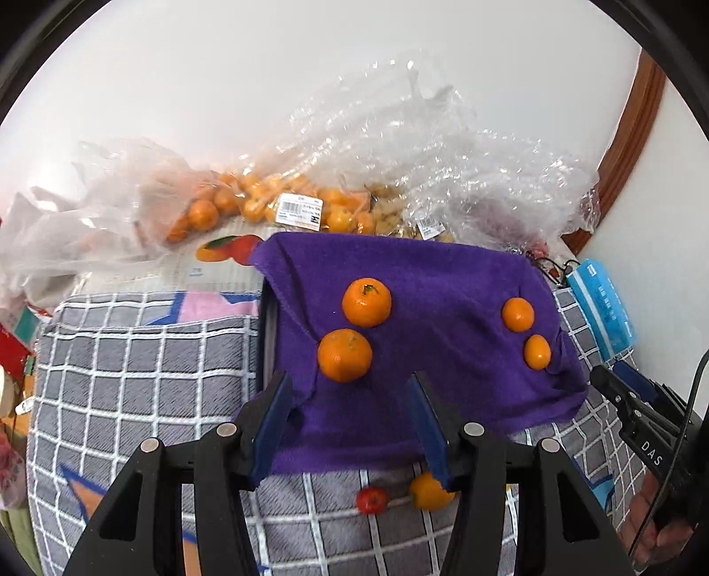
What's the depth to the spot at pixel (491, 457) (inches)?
about 2.4 inches
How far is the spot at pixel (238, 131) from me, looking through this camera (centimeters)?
about 28.7 centimeters
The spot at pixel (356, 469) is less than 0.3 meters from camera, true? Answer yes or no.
yes
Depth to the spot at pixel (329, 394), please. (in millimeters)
about 205 millimeters
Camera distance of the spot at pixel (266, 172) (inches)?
about 11.1 inches
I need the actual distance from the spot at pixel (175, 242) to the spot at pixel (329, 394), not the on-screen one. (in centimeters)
about 25.1 centimeters
